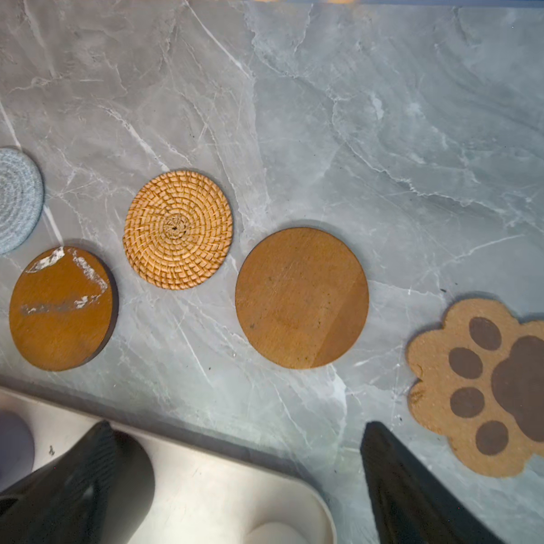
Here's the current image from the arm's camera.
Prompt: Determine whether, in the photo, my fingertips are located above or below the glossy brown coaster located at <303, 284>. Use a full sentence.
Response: In the photo, the fingertips are below the glossy brown coaster located at <303, 284>.

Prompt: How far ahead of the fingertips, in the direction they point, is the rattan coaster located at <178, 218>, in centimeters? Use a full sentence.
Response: Counting only the direction the gripper points, the rattan coaster located at <178, 218> is ahead of the jaw tips by 21.2 cm.

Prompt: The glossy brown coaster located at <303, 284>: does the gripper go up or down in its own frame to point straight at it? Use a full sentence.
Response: To aim directly at the glossy brown coaster located at <303, 284>, the end effector must shift, in its own frame, down.

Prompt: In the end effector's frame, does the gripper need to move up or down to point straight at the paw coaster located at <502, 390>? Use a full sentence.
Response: In the gripper's frame, the vertical direction toward the paw coaster located at <502, 390> is down.

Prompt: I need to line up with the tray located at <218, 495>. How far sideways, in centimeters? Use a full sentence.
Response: The side offset from the fingertips to the tray located at <218, 495> works out to 2.2 cm to the left.

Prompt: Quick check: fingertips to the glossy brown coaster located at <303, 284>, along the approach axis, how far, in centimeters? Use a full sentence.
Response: Along the gripper's pointing direction, the glossy brown coaster located at <303, 284> lies ahead of the fingertips by 15.9 cm.

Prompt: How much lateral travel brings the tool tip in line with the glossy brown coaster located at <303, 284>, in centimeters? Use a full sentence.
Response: To be in line with the glossy brown coaster located at <303, 284>, the fingertips should slide 4.7 cm to the right.

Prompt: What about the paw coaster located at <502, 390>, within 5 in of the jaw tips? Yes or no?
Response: No

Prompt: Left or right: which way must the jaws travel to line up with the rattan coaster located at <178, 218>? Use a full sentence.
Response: Measured against the claw, the rattan coaster located at <178, 218> lies left.

